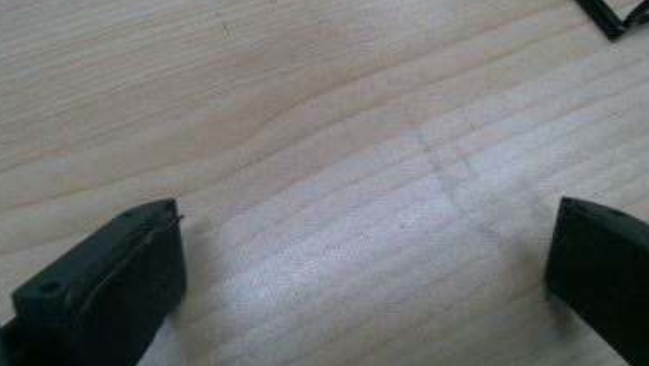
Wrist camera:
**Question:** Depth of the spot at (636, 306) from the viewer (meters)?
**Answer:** 0.064 meters

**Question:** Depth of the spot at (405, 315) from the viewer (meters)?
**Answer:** 0.095 meters

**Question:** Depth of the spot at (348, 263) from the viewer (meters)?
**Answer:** 0.100 meters

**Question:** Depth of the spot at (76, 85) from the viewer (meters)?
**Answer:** 0.123 meters

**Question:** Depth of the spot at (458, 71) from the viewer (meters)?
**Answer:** 0.122 meters

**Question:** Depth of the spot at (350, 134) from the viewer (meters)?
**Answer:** 0.114 meters

